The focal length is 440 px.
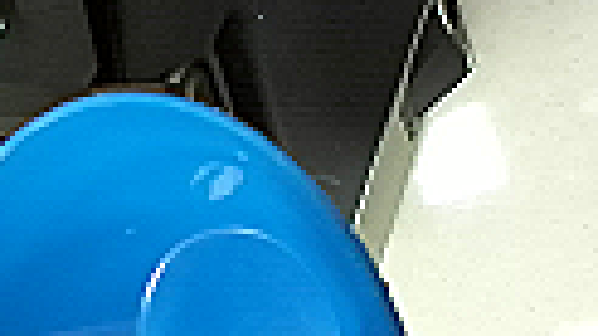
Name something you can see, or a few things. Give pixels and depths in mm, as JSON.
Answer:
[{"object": "blue bowl", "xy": [153, 284], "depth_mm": 177}]

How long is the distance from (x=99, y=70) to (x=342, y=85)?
0.332 metres

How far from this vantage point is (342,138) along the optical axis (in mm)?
444

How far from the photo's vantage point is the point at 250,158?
13.3 cm

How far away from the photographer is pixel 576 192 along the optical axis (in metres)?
0.660

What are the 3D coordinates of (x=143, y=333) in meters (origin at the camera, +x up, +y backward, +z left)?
(-0.067, -0.176, 0.062)

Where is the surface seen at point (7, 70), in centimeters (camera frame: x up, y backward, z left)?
(13.8, -64.6, 41.5)

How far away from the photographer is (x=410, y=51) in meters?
0.415

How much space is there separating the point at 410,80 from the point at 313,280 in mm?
333

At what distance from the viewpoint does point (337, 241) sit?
0.112 m

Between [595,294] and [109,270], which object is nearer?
[109,270]

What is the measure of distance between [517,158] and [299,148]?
408 millimetres

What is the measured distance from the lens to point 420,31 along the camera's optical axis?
413mm

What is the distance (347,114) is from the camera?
1.450 ft

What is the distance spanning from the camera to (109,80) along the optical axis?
58.6cm

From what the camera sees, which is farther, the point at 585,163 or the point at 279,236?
the point at 585,163

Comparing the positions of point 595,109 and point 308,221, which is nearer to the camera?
point 308,221

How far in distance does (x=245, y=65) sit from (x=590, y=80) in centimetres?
50.5
